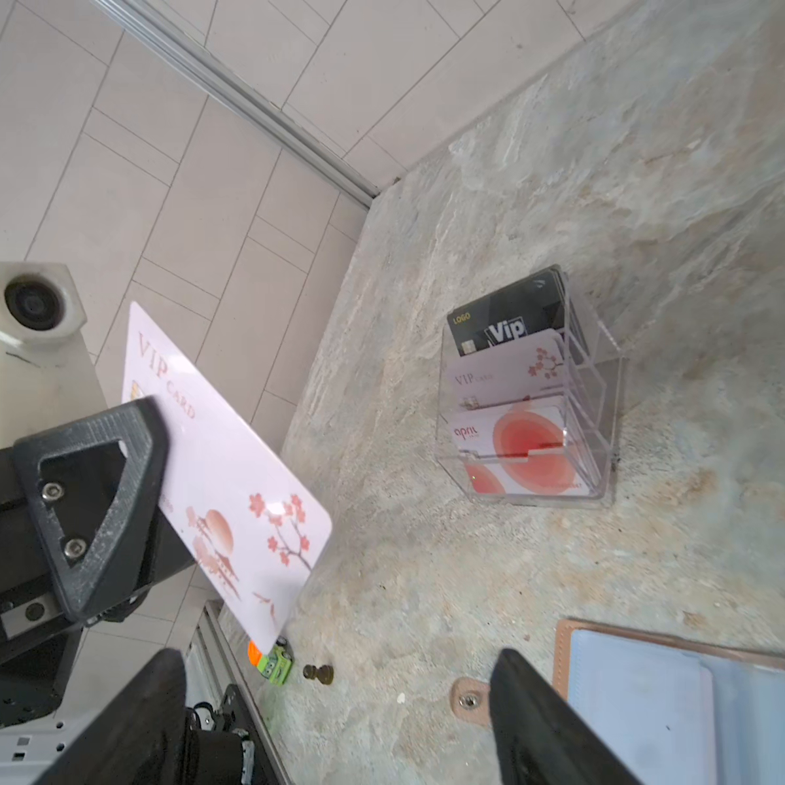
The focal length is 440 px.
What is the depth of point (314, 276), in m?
0.800
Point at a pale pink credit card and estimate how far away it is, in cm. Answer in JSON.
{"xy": [226, 490], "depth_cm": 12.6}
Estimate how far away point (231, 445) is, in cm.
12.1
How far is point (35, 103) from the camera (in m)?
0.627
